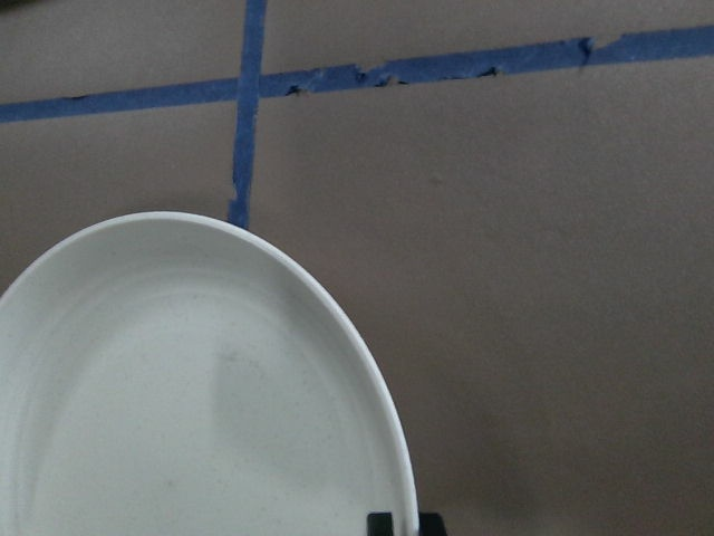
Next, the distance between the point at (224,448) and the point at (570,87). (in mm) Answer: around 176mm
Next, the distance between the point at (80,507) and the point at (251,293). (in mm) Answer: around 122mm
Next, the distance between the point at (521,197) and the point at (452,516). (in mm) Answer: around 107mm
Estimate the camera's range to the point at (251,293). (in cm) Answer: around 19.1cm
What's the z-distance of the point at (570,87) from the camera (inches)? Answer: around 6.6in
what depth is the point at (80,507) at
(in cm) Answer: around 21.6cm
